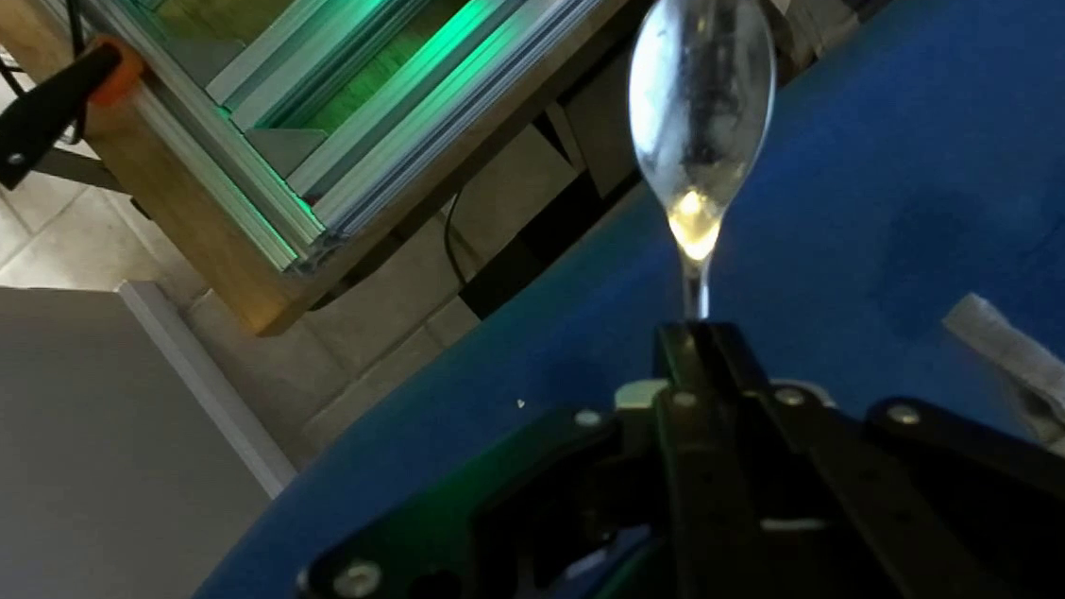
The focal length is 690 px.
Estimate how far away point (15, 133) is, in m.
0.373
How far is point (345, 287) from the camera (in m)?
0.485
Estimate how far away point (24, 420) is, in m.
0.824
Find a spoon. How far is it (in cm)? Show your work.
Pixel: (701, 91)
Edge pixels: (634, 145), (761, 145)
Apparent size = 761 − 634 = 127 px
Actual size ≈ 3.0 cm
Distance from the camera = focal length × actual size / apparent size = 690 × 3.0 / 127 = 16.3 cm
